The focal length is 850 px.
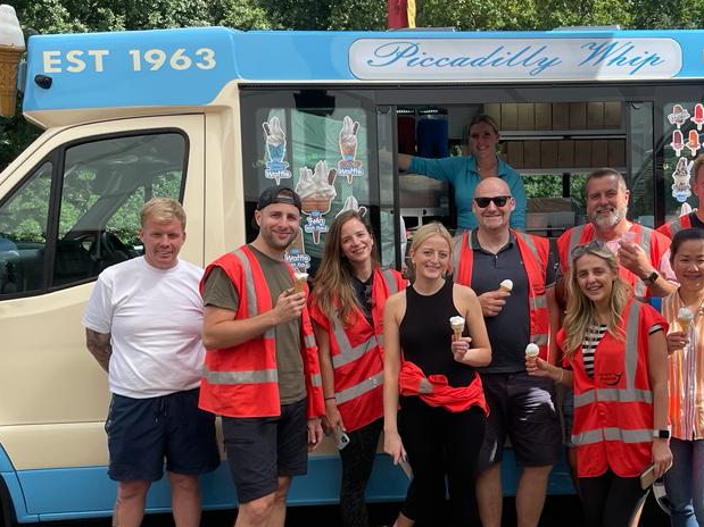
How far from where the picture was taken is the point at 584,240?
415 centimetres

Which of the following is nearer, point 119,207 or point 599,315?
point 599,315

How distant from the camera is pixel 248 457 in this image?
11.6ft

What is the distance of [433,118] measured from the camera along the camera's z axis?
5079 mm

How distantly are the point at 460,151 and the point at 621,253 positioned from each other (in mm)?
2008

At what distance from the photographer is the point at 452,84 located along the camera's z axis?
14.5 feet

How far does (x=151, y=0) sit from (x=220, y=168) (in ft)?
51.2

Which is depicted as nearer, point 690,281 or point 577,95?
point 690,281

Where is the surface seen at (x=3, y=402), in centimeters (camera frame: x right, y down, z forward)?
(-172, 70, 437)

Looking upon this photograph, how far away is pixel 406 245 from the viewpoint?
4556mm

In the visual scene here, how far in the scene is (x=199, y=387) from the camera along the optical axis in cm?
395

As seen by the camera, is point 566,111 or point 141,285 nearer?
point 141,285

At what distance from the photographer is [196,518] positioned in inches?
165

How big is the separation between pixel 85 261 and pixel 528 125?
265 cm

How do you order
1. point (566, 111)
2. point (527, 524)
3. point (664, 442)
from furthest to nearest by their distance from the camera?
point (566, 111)
point (527, 524)
point (664, 442)

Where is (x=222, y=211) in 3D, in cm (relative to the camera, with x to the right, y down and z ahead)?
(-65, -26, 439)

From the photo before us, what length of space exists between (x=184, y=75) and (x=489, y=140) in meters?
1.65

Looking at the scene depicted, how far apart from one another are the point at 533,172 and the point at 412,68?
5.22 ft

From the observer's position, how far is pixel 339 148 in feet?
14.6

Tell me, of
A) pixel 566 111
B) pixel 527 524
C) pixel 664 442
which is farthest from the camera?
pixel 566 111

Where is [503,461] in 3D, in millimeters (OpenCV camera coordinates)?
(798, 1049, 4363)

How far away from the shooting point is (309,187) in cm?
446

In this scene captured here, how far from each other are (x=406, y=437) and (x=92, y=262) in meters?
1.84
